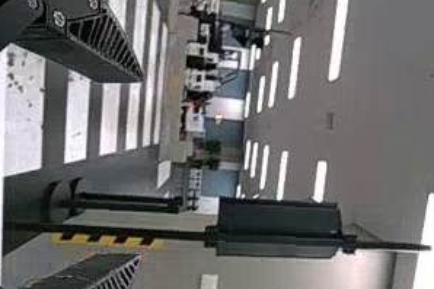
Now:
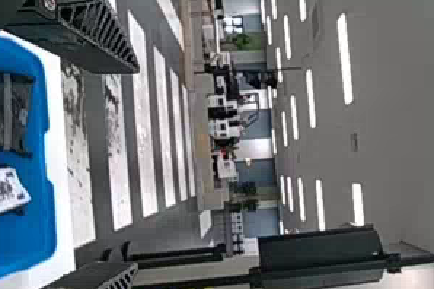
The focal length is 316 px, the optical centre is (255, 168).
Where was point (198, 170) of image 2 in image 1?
[166, 117]
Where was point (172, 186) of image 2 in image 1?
[135, 129]
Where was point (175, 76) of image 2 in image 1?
[157, 11]
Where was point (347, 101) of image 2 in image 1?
[330, 78]
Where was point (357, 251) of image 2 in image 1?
[317, 227]
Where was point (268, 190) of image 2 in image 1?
[233, 152]
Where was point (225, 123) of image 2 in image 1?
[201, 75]
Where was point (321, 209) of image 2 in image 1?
[282, 180]
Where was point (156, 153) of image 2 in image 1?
[123, 91]
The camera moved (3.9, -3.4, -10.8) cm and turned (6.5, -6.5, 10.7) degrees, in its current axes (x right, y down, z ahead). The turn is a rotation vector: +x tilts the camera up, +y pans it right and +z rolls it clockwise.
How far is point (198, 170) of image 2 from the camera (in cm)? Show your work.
Match in image 1: (166, 117)
Lens distortion: small
With the camera's turn undone = (166, 117) rotated by (-6.5, 6.5, -10.7) degrees = (200, 167)
Shift in y = 167 - 170 = -3 px, too small to triangulate
Estimated depth: about 711.9 cm
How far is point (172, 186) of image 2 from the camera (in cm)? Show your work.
Match in image 1: (135, 129)
Lens distortion: small
With the camera's turn undone = (135, 129) rotated by (-6.5, 6.5, -10.7) degrees = (173, 184)
Shift in y = 184 - 186 = -2 px, too small to triangulate
Estimated depth: about 465.2 cm
